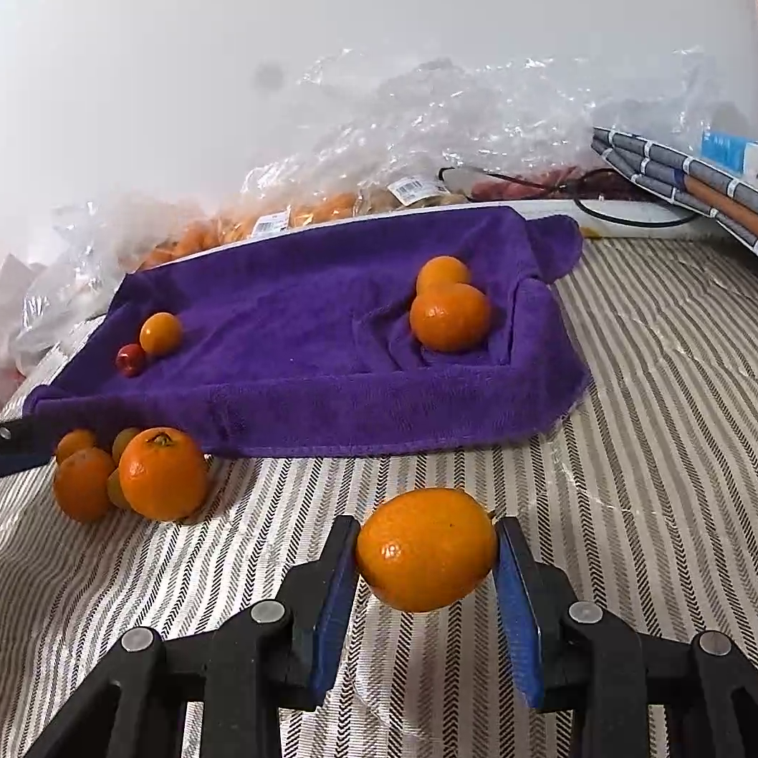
Operator: To push the orange at column 427, row 544 toward the small red fruit at column 129, row 360, which side of the orange at column 427, row 544 does my hand go on, right or left, from the camera's view?
Robot: Right
Operator: If the robot clears objects from left to right in the image, which does it pick first, the small red fruit at column 129, row 360 or the striped bedcover at column 733, row 480?
Robot: The small red fruit
Operator: Pushing the orange at column 427, row 544 away from the striped bedcover at column 733, row 480: left or right, camera view?
Robot: Left
Operator: Applying a synthetic depth-of-field filter focused right near the lens, which would lose more detail, the small red fruit at column 129, row 360 or the orange at column 427, row 544?
Robot: The small red fruit
